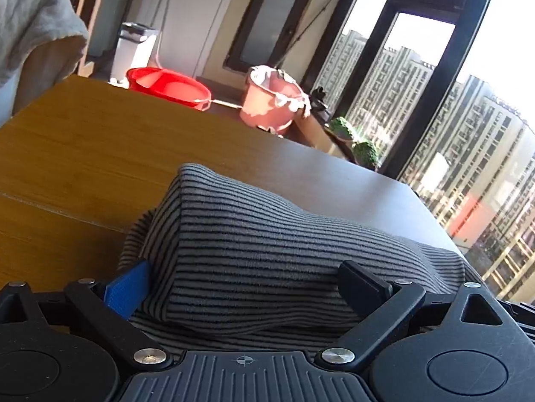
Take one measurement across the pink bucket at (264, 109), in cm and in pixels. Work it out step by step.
Real size ≈ 43.0 cm
Edge pixels: (246, 92), (309, 111)
Size in the image = √((309 − 246)² + (111 − 92)²) = 66 px
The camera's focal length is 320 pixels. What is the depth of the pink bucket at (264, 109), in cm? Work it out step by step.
Distance from the camera = focal length × real size / size in the image = 320 × 43.0 / 66 = 208.5 cm
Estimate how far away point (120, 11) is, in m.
1.939
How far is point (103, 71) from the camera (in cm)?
180.3
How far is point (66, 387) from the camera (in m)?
0.046
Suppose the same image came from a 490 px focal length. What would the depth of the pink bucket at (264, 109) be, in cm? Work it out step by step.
Distance from the camera = focal length × real size / size in the image = 490 × 43.0 / 66 = 319.2 cm
